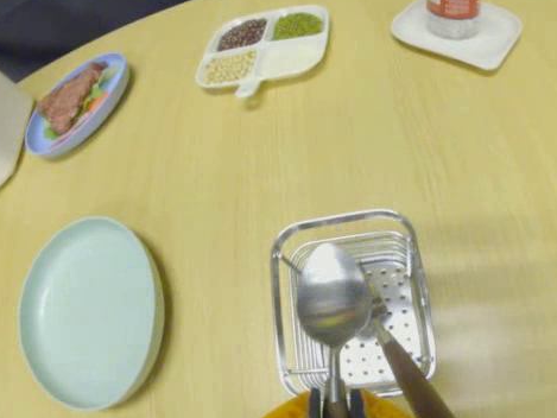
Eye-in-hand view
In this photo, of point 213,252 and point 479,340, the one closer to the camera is point 479,340.
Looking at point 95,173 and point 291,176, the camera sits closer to point 291,176.
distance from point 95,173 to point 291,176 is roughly 266 mm
